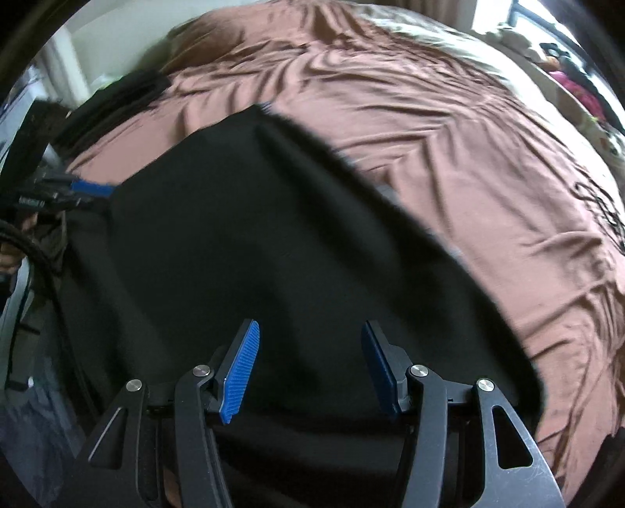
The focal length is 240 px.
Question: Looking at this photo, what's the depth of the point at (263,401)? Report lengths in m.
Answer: 0.128 m

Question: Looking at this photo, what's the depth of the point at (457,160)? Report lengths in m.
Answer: 0.228 m

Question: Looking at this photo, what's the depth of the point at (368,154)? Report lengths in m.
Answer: 0.226 m

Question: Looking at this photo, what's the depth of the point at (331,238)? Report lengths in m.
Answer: 0.166 m

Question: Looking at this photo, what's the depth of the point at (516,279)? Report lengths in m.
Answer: 0.168 m

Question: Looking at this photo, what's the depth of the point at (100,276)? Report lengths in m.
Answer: 0.156 m

